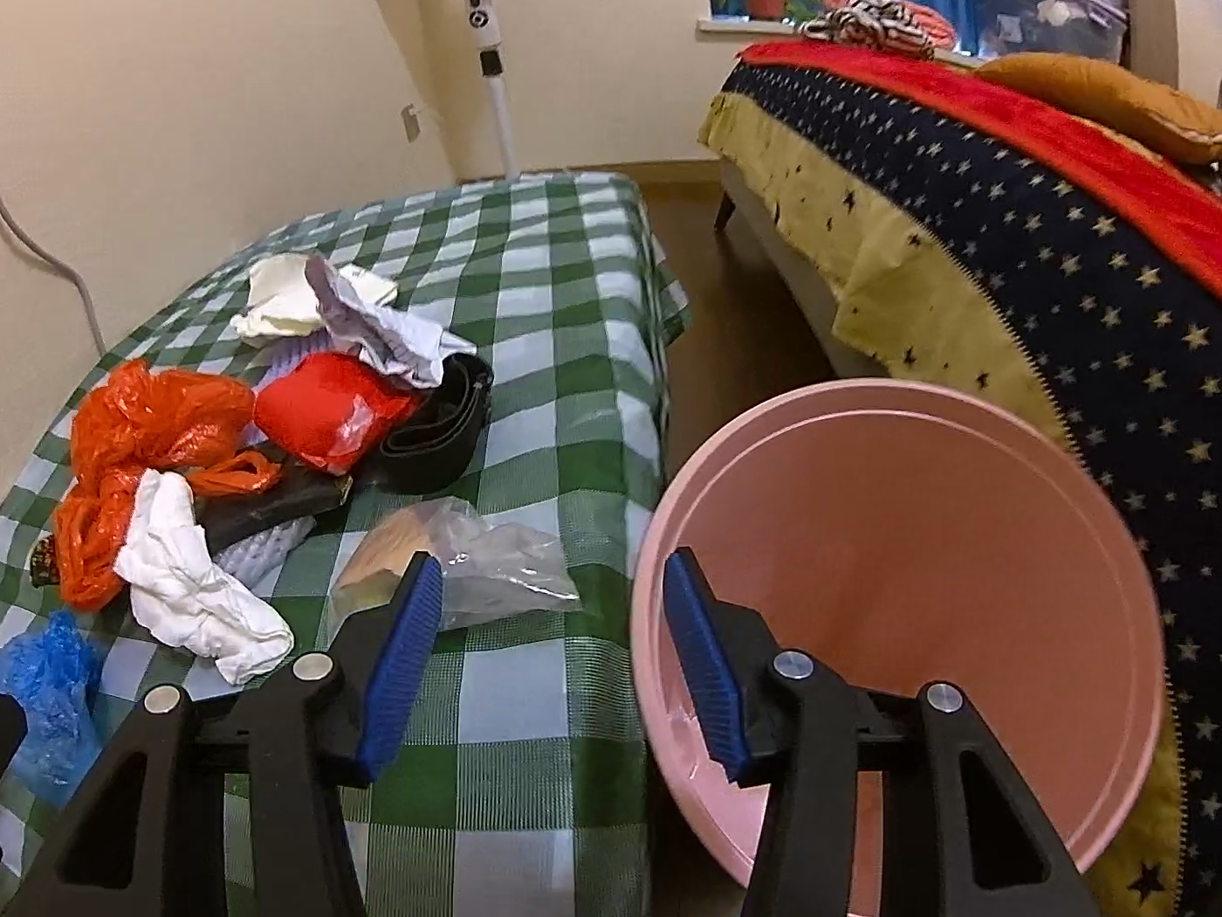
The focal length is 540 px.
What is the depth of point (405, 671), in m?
0.087
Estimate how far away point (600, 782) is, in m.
0.122
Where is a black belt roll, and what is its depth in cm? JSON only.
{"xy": [438, 430], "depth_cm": 21.5}
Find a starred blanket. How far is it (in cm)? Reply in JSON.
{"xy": [988, 229], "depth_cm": 22.9}
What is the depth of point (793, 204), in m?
0.587
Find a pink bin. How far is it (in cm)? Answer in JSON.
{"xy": [943, 576], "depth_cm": 24.9}
